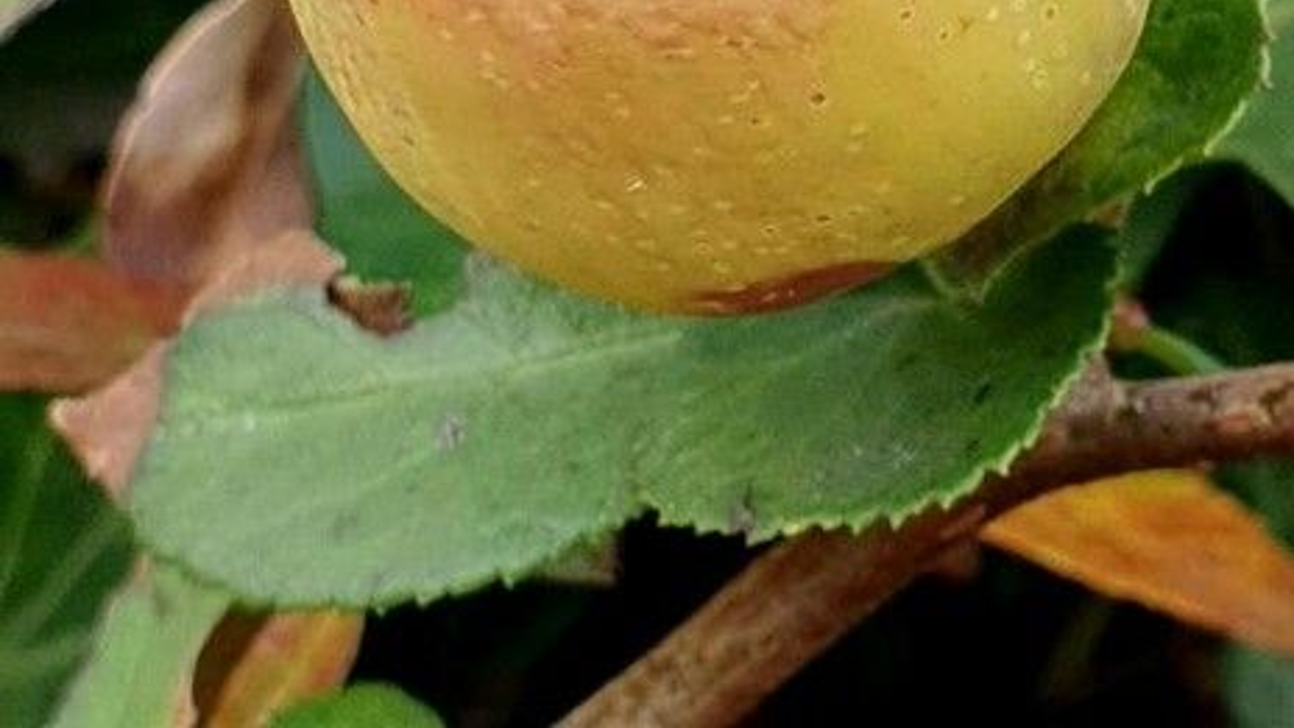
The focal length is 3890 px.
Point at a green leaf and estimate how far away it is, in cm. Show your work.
Location: (584, 422)
Opposite edges: (140, 481), (1094, 347)
Span in pixels = sqrt((1094 - 140)^2 + (481 - 347)^2) = 963 px
Actual span: about 4.6 cm
Depth = focal length * actual span / span in pixels = 3890 * 4.6 / 963 = 18.6 cm
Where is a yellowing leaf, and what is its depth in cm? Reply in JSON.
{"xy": [1178, 559], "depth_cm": 21.5}
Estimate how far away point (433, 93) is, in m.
0.159
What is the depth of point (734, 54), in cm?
15.5
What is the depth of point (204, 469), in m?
0.192
